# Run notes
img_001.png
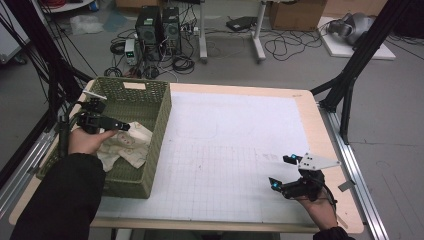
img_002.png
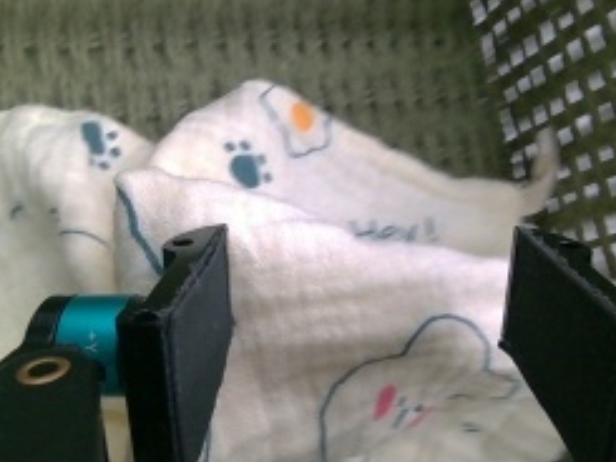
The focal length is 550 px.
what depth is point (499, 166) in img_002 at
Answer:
22.1 centimetres
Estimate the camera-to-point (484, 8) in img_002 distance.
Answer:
23.4 centimetres
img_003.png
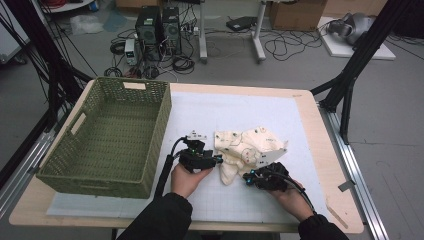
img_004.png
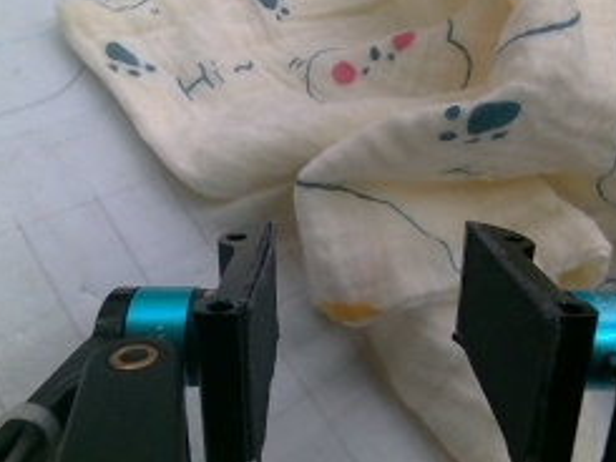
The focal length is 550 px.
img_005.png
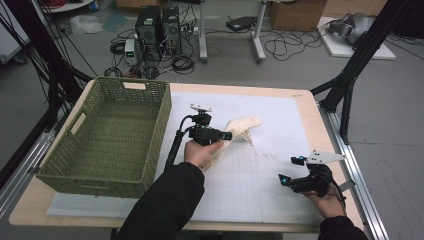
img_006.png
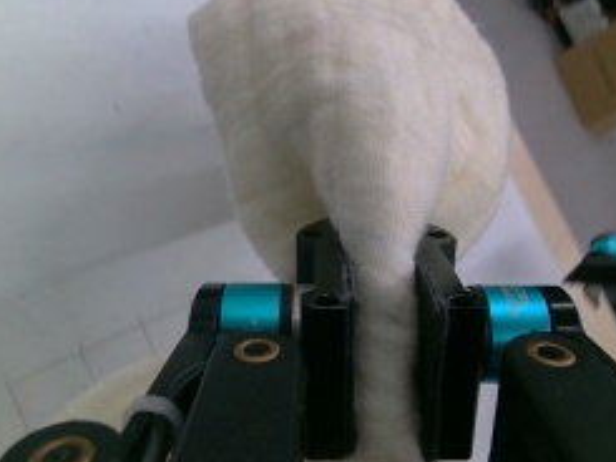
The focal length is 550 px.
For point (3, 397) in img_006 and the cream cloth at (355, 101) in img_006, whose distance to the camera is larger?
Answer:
point (3, 397) in img_006
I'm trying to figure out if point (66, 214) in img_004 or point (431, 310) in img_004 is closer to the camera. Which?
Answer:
point (431, 310) in img_004
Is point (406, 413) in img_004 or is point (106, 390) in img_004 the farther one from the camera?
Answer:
point (406, 413) in img_004
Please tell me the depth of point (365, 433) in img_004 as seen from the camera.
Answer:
13.8 centimetres
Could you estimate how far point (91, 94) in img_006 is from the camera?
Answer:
18.4 centimetres
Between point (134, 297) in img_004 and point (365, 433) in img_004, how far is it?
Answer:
8.0 centimetres
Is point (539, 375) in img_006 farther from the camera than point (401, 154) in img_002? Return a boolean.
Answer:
false
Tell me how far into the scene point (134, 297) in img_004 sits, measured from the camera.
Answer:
8.2 centimetres
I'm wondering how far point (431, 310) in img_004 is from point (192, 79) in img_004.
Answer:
11.0 centimetres
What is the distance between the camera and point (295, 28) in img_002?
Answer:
21.1 centimetres
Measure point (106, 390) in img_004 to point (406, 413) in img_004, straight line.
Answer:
10.0 centimetres
